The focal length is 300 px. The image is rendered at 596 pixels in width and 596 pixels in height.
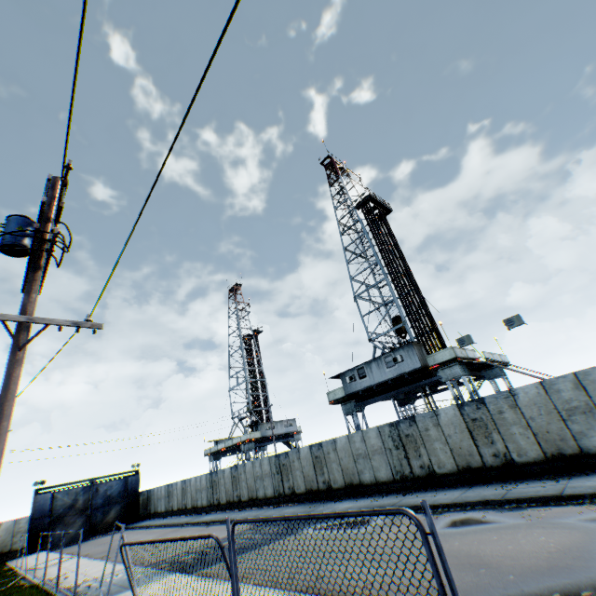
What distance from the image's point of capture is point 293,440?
47.0 m

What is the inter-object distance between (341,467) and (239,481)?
1215 centimetres

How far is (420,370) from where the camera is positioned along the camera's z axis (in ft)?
68.1

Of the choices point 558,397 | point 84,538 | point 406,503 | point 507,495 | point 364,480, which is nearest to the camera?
point 507,495

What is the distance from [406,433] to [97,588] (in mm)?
15409

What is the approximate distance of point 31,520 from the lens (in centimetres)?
3284

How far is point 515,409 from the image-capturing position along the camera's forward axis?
43.3ft

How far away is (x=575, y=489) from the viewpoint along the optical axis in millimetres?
9711

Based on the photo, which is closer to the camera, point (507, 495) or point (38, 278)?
point (38, 278)

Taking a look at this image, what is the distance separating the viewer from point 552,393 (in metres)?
12.4

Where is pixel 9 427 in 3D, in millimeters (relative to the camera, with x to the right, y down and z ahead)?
(-4507, 2032, 4660)

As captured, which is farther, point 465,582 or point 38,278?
point 465,582

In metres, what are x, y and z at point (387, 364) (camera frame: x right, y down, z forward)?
(6.64, 4.92, 22.02)

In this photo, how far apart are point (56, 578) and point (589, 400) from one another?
26.8 metres

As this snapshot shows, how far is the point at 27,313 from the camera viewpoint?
5473 mm

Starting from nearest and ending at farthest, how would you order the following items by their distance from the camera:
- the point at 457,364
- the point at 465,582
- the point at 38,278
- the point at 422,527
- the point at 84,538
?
the point at 422,527, the point at 38,278, the point at 465,582, the point at 457,364, the point at 84,538

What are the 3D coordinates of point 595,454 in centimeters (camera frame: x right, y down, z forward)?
(1122, 592, 1123)

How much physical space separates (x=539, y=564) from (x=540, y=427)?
8.03 meters

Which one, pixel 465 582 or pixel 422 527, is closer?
pixel 422 527

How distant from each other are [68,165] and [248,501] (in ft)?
90.5

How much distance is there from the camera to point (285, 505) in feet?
71.1

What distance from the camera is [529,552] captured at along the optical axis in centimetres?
688

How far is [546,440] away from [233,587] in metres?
13.6
